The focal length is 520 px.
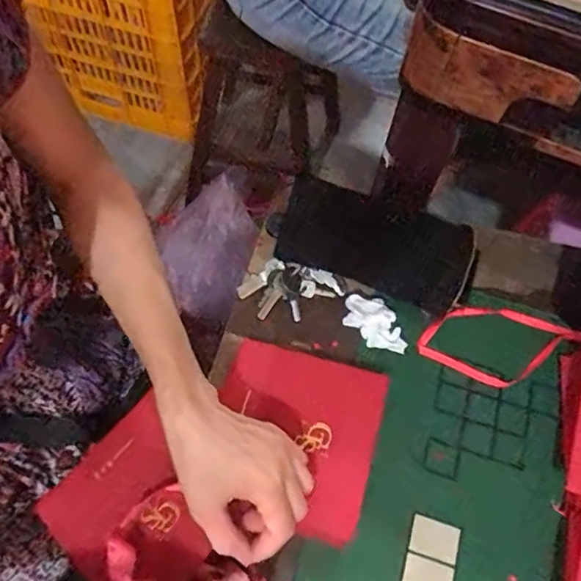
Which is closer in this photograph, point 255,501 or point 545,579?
point 255,501

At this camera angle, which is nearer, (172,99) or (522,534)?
(522,534)

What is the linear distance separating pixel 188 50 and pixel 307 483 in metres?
0.979

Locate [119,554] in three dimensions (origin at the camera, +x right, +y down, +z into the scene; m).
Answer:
(-0.127, 0.196, 0.390)

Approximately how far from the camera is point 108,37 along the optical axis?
1.057 m

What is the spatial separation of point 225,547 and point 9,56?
35.4 cm

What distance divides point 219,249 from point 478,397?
1.846 feet

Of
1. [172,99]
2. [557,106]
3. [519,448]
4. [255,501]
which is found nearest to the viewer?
[255,501]

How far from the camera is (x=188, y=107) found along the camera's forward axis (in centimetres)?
115.1

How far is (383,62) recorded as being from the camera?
0.721 m

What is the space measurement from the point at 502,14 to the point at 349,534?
0.408 m

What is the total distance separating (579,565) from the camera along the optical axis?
1.279 ft

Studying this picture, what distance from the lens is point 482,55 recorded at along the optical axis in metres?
0.406

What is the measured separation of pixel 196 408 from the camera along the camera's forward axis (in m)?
0.389

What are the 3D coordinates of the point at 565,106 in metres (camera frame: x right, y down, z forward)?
(0.216, -0.144, 0.410)

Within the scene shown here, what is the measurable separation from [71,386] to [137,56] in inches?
33.66

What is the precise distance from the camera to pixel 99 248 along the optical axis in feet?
1.377

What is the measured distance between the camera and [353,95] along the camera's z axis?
1.218 metres

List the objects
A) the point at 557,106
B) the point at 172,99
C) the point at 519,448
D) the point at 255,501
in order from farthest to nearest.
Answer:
the point at 172,99 > the point at 519,448 > the point at 557,106 > the point at 255,501

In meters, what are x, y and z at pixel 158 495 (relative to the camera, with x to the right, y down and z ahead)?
(-0.107, 0.167, 0.426)

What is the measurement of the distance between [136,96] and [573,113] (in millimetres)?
985

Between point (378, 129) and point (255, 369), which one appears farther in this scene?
point (378, 129)

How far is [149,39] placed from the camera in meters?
1.038
